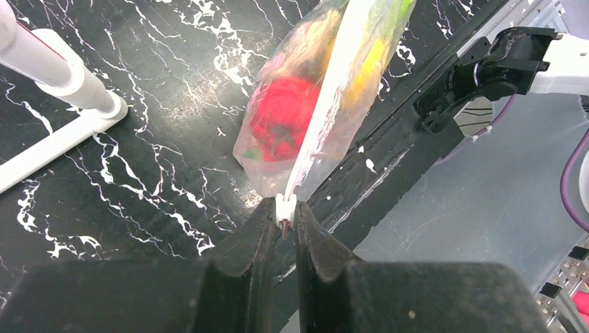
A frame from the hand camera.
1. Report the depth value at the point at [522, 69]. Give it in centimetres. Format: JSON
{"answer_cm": 39.2}
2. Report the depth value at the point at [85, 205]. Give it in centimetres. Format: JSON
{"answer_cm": 39.0}
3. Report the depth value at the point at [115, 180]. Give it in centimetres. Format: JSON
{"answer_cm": 39.8}
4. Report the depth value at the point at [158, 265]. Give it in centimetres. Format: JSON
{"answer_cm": 3.3}
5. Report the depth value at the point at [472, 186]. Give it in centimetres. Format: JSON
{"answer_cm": 56.2}
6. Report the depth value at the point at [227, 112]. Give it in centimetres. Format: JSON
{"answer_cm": 43.4}
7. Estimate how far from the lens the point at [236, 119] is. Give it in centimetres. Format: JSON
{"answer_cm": 43.8}
